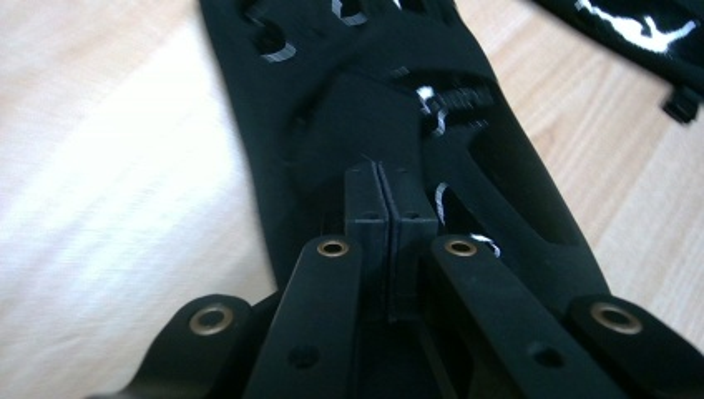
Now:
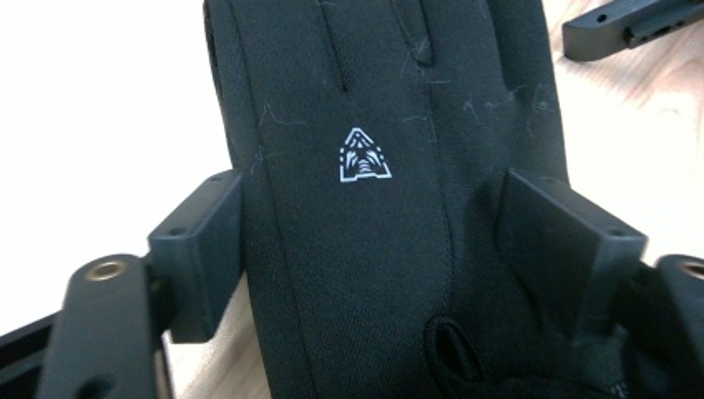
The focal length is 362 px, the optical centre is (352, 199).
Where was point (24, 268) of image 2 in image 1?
[181, 31]
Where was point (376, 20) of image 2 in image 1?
out of view
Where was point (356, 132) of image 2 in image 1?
out of view
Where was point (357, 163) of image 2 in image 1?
out of view
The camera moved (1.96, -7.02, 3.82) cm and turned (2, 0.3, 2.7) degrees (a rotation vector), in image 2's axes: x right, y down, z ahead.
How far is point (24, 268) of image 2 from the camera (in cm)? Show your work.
Match in image 1: (181, 31)
Lens distortion: small
Without the rotation = (181, 31) rotated by (-2, -0.3, -2.7) degrees = (174, 54)
Parallax in y = 54 - 268 = -214 px
Pixels from centre = 54 - 199 = -145 px
Depth = (focal length * move down - pixels from centre * move ahead) / parallax = (362 * (-7.02) - (-145) * 3.82) / (-214) = (-2541.24 - (-553.9)) / (-214) = -1987.34 / (-214) = 9.3 cm
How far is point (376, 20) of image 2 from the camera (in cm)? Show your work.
Match in image 1: out of view, so can't triangulate
Depth ~ 11.5 cm
